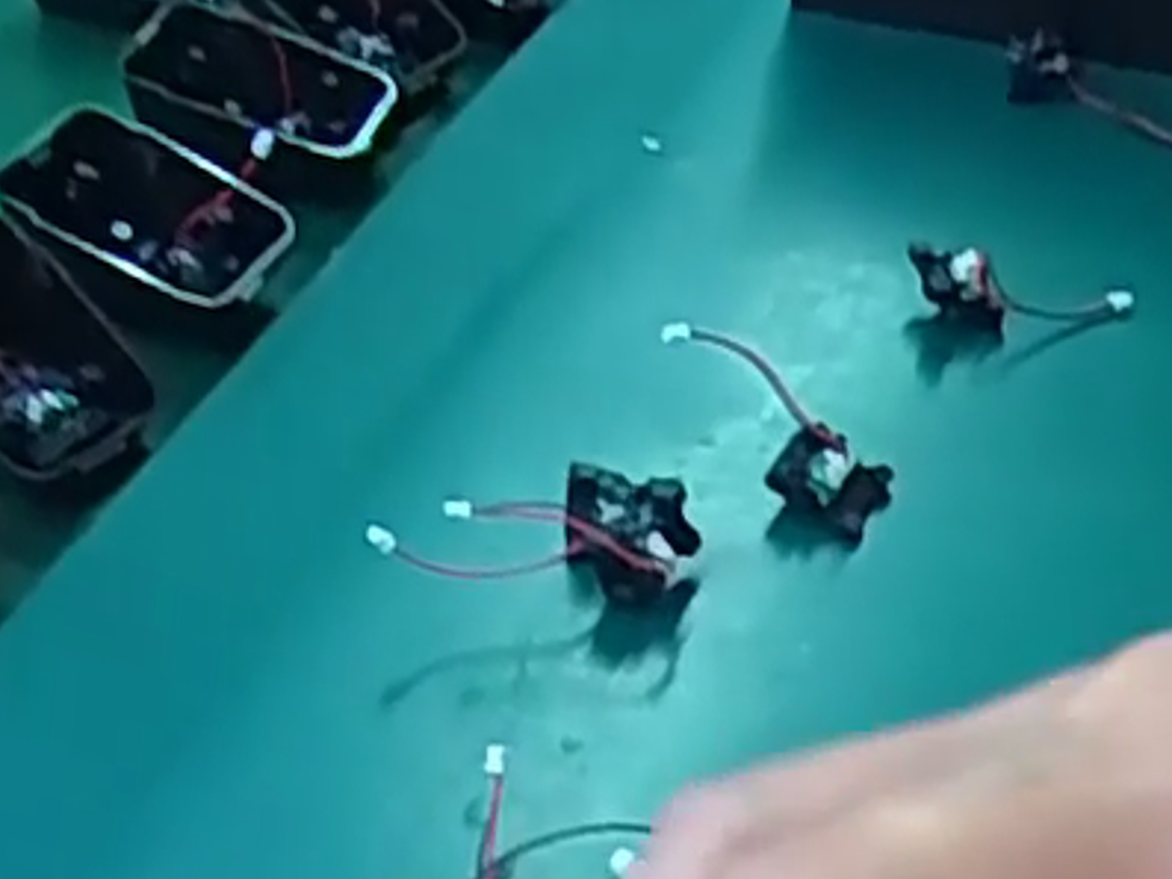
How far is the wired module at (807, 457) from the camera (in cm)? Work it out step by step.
Opposite edges: (662, 329), (875, 515)
Real span ~ 6.2 cm
Apparent span = sqrt((875 - 662)**2 + (515 - 329)**2) = 283 px
Focal length ~ 1800 px
Depth = focal length * real span / apparent span = 1800 * 6.2 / 283 = 39.4 cm
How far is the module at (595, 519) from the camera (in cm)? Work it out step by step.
Opposite edges: (366, 525), (692, 579)
Real span ~ 6.9 cm
Apparent span = sqrt((692 - 366)**2 + (579 - 525)**2) = 330 px
Depth = focal length * real span / apparent span = 1800 * 6.9 / 330 = 37.6 cm
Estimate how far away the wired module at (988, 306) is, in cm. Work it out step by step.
Opposite edges: (906, 251), (1134, 312)
Real span ~ 5.7 cm
Apparent span = sqrt((1134 - 906)**2 + (312 - 251)**2) = 236 px
Depth = focal length * real span / apparent span = 1800 * 5.7 / 236 = 43.5 cm
